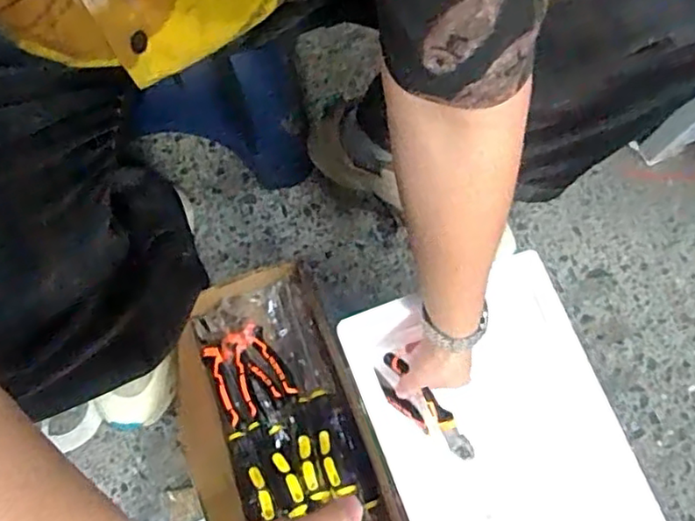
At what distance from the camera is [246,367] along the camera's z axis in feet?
2.302

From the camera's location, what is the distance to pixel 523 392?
25.97 inches

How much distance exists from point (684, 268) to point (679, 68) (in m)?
0.419

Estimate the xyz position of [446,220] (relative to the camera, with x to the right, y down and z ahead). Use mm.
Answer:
(69, -28, 449)

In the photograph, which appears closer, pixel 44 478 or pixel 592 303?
pixel 44 478

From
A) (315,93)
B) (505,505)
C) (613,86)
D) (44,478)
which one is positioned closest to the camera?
(44,478)

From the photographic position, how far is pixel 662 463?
73.4cm

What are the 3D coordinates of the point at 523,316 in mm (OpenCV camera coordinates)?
(181, 59, 655)

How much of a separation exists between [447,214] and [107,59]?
0.237 meters

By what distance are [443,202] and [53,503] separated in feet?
0.991

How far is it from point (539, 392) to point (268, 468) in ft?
0.957

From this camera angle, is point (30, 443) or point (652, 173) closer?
point (30, 443)

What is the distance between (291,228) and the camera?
2.634ft

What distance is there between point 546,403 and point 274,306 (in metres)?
0.318

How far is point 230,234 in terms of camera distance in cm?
80.0

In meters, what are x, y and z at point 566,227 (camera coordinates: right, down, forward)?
(0.275, -0.041, 0.807)

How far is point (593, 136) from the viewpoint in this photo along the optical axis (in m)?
0.568

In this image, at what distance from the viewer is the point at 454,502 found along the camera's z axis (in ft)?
2.257

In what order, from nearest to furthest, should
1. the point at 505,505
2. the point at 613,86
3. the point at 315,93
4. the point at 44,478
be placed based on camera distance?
the point at 44,478 → the point at 613,86 → the point at 505,505 → the point at 315,93

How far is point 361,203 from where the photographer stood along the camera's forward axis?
818 mm

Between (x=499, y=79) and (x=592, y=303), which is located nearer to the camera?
(x=499, y=79)

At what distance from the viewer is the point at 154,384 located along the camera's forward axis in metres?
0.704

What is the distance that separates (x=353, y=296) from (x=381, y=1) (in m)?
0.468
